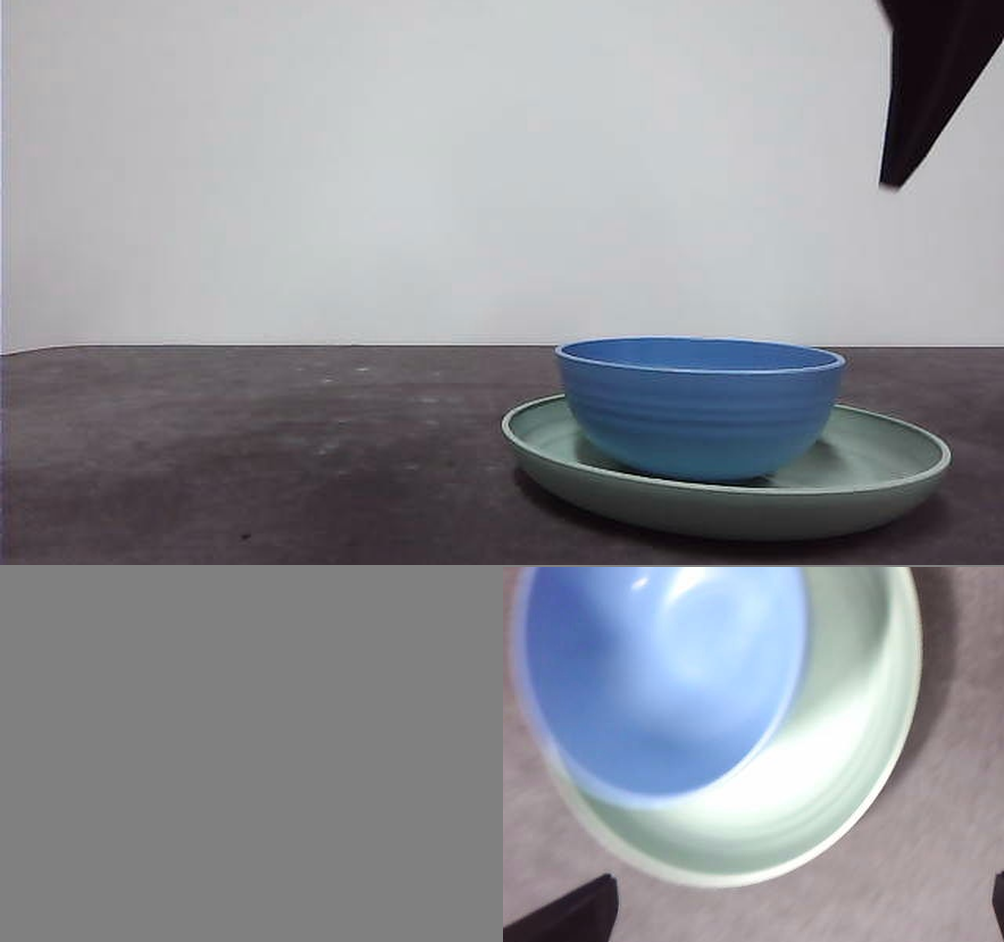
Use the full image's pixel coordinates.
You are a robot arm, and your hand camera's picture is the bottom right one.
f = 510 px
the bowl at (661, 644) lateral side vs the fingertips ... left
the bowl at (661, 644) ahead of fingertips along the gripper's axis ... 171 mm
